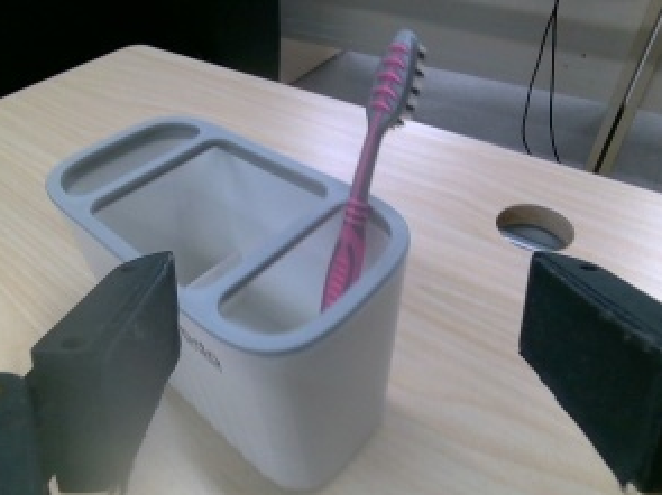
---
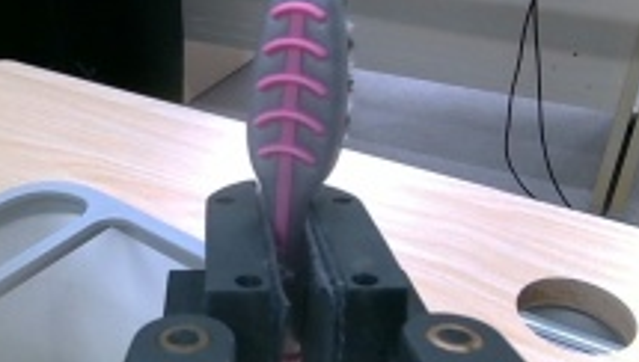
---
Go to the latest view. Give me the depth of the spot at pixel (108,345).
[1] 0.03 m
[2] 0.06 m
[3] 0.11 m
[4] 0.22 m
4
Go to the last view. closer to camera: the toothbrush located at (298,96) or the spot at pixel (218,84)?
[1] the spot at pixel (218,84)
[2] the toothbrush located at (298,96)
2
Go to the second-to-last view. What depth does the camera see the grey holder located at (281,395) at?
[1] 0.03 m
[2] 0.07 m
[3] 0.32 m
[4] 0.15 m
4
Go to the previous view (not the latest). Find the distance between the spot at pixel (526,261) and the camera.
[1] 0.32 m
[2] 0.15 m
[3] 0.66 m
1
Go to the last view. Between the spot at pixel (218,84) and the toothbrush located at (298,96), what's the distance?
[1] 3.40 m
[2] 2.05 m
2
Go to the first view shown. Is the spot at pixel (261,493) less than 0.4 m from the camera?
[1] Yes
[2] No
1
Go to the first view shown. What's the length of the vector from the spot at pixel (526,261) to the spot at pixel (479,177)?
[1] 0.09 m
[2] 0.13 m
1
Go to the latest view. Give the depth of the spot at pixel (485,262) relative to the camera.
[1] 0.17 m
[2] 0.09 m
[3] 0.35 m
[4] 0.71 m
3
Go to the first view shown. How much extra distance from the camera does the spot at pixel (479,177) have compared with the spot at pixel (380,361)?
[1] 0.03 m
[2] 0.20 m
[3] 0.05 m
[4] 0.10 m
2
